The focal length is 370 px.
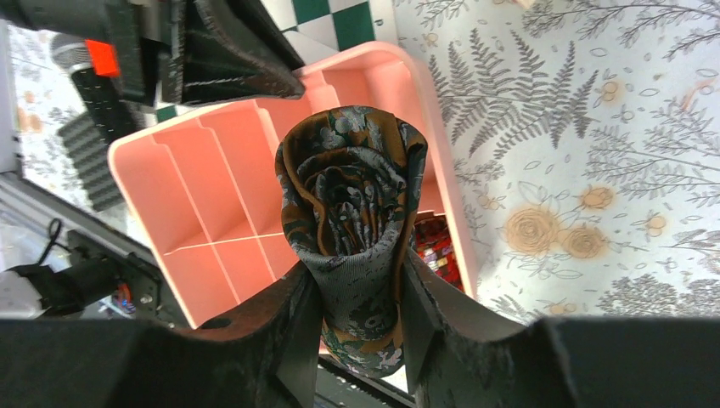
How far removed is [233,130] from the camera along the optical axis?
1.059 ft

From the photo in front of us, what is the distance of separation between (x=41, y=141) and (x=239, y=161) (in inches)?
17.84

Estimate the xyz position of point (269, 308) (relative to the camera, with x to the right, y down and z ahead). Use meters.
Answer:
(-0.021, 0.023, 0.084)

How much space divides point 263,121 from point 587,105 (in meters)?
0.279

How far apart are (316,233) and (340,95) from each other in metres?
0.168

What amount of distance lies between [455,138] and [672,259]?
193 mm

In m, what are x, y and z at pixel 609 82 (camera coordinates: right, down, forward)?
(0.180, -0.092, 0.267)

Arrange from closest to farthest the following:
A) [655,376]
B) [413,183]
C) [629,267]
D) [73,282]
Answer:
[655,376], [413,183], [629,267], [73,282]

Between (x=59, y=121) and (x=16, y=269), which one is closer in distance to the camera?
(x=16, y=269)

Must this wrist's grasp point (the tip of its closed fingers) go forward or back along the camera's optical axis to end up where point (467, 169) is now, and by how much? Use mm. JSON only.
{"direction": "forward", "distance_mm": 174}

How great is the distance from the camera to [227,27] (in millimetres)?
174

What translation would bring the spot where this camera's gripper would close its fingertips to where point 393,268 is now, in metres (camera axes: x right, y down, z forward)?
(0.011, 0.002, -0.027)

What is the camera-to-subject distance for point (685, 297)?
0.939 ft

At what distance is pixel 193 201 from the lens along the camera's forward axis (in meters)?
0.350

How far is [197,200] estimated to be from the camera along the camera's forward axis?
35.3 centimetres

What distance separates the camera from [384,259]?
4.50 inches

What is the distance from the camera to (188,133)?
13.60 inches

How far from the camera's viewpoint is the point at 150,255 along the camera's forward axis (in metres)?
0.529

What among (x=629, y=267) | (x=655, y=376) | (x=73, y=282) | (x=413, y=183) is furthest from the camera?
(x=73, y=282)

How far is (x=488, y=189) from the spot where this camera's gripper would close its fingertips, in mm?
207

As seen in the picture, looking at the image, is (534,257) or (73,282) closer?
(534,257)

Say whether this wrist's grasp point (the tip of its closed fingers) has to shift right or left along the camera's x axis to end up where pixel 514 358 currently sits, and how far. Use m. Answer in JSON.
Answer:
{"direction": "right", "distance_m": 0.017}

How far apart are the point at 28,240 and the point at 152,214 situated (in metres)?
0.488

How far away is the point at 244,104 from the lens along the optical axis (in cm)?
32.3

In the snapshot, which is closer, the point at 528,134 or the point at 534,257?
the point at 528,134

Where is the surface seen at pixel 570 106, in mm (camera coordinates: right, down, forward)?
(159, -78, 280)

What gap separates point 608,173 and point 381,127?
9.05 inches
